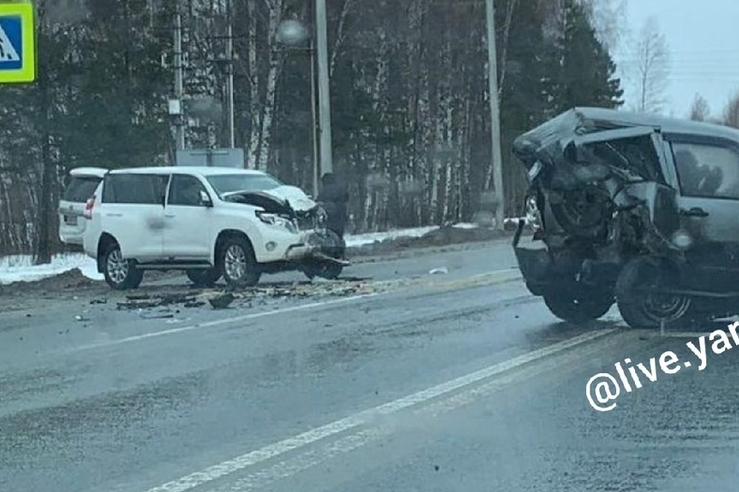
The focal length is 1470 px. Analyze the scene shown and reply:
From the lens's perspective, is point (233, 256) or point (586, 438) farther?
point (233, 256)

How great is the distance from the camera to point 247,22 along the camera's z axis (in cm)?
4758

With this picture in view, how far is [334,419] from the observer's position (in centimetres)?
963

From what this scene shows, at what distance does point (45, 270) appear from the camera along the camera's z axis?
27.8m

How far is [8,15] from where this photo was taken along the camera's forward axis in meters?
22.2

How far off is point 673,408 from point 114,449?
3.81 metres

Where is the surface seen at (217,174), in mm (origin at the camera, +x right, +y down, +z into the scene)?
(-2302, -1086, 22316)

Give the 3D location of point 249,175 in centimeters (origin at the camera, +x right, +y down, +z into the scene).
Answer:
(-185, -109, 2277)

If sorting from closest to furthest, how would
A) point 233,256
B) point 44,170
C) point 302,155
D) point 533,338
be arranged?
point 533,338 → point 233,256 → point 44,170 → point 302,155

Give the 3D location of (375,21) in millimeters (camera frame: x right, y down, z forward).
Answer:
(194, -7916, 51797)

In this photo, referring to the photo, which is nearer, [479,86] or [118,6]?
[118,6]

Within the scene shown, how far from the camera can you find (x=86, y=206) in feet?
77.7

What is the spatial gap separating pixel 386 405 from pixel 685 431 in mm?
2115

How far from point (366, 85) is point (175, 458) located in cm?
4614

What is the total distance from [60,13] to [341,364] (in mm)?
35020

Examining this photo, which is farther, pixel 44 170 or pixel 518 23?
pixel 518 23

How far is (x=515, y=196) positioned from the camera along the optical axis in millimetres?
61875

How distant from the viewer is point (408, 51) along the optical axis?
54201 mm

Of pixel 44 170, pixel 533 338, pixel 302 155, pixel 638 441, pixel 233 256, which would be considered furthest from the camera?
pixel 302 155

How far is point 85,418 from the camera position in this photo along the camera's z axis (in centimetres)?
991

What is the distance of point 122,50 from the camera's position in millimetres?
44455

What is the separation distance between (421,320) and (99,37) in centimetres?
3152

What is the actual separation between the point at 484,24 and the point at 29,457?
161 feet
